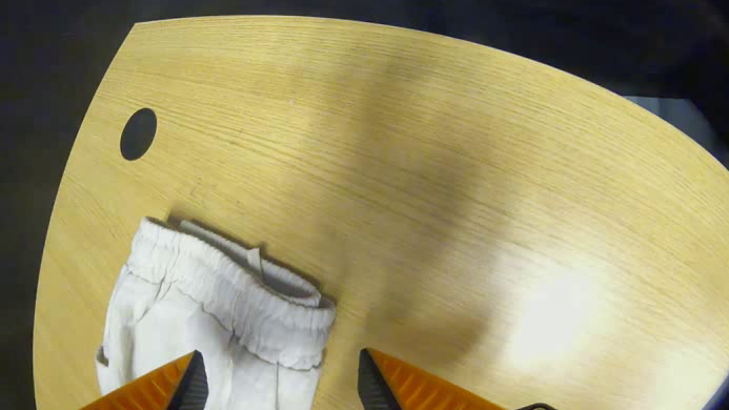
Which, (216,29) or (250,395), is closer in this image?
(250,395)

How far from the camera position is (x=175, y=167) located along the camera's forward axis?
233mm

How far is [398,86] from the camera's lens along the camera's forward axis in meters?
0.20

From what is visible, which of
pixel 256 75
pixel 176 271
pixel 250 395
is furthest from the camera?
pixel 256 75

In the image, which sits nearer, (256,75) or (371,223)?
(371,223)

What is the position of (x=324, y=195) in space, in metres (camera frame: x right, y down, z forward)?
(-0.023, -0.007, 0.197)

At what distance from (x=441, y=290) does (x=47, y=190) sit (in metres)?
0.44

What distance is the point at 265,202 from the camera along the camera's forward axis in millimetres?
206

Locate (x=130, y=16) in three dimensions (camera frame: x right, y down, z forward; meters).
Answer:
(-0.270, -0.285, 0.285)

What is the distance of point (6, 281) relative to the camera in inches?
8.97

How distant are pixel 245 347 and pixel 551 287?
178 mm

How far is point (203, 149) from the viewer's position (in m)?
0.23

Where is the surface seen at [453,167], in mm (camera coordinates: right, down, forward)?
(50, -23, 181)

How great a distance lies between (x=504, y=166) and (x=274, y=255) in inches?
5.83

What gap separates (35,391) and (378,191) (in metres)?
0.67

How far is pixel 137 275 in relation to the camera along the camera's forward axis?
197 millimetres

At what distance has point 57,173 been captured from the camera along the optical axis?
28.2 cm

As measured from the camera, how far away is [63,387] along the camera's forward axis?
24.3 centimetres

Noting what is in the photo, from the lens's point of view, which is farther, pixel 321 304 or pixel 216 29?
pixel 216 29

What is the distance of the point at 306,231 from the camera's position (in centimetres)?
19.6

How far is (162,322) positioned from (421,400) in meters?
0.19

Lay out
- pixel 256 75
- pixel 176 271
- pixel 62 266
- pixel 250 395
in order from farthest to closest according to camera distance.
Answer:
pixel 62 266 > pixel 256 75 > pixel 176 271 > pixel 250 395

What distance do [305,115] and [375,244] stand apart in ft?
0.34
